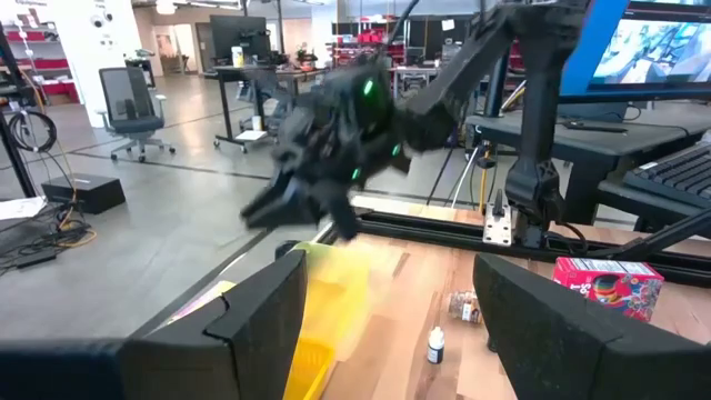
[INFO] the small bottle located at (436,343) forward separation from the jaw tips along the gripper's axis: 25.3 centimetres
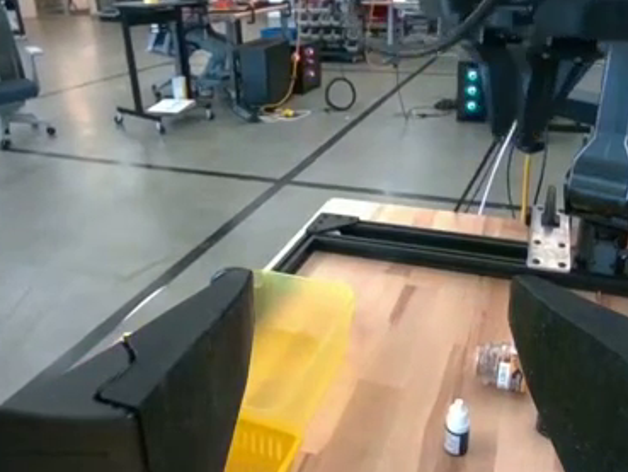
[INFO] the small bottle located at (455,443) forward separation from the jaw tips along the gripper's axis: 24.7 centimetres
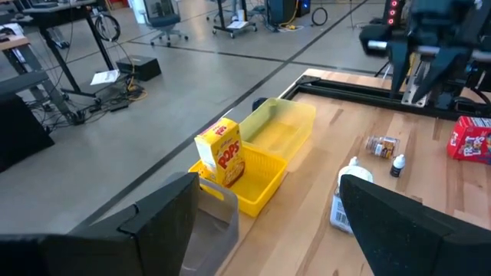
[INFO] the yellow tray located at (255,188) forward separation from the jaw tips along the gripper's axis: 32.3 centimetres
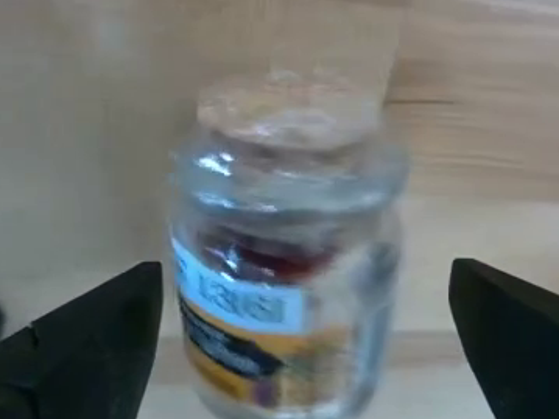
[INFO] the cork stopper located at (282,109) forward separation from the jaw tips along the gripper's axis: 0.5 centimetres
